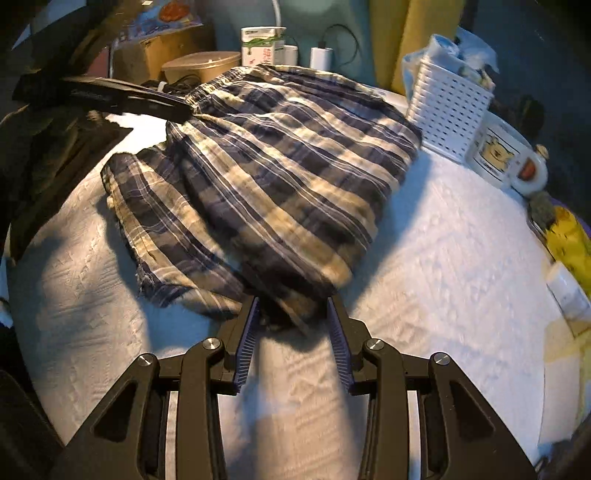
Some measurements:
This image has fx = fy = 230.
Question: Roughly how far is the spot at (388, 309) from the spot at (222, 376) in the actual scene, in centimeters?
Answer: 11.8

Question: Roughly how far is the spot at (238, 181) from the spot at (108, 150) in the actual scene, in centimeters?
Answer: 25.6

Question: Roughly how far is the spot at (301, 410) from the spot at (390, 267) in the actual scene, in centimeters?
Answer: 11.6

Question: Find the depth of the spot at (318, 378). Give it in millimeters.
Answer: 115

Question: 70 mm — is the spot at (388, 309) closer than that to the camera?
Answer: No.

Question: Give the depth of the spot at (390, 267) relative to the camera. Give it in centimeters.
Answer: 15.7

